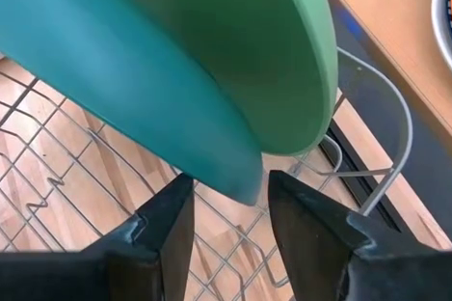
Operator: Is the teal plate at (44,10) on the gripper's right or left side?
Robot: left
